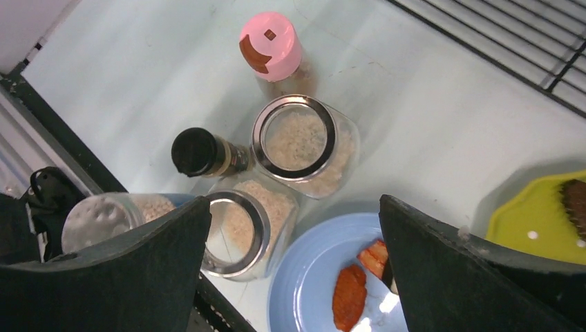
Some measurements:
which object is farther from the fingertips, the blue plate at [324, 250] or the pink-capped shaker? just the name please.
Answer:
blue plate
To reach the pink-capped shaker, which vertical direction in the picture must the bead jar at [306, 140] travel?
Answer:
up
